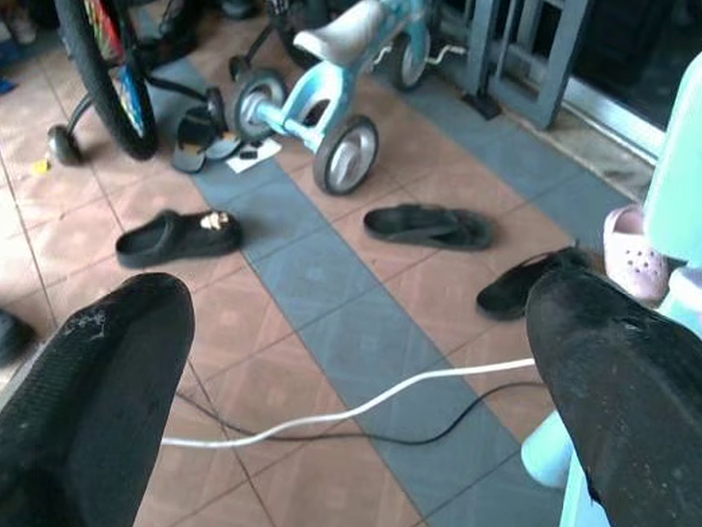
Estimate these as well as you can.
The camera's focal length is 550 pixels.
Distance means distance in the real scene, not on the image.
Distance, pixel (x=336, y=259) to pixel (x=483, y=334)? Use a full sentence.
The actual distance between pixel (x=336, y=259) and pixel (x=483, y=334) is close to 0.311 meters.
From the camera's point of view, which is nearer: pixel (x=675, y=140) or pixel (x=586, y=217)? Use a full sentence.
Between pixel (x=675, y=140) and pixel (x=586, y=217), the one more in the foreground is pixel (x=675, y=140).
How much extra depth does pixel (x=24, y=223) have over pixel (x=202, y=492)? Use a full sentence.
How much farther pixel (x=24, y=223) is than pixel (x=202, y=492) from the camera: 0.346 meters.
How far apart are pixel (x=202, y=492) and pixel (x=675, y=140) in real space, point to point? Use a full sentence.
In the real scene, pixel (x=202, y=492) and pixel (x=675, y=140) are separated by 0.768 meters, point to point.
what depth is pixel (x=483, y=334) at
Tell me briefly.
The camera sees pixel (x=483, y=334) at a depth of 0.965 meters.
How far is pixel (x=489, y=344) from where the picture was taken? Tell me briefly.
The depth of pixel (x=489, y=344) is 0.954 meters.
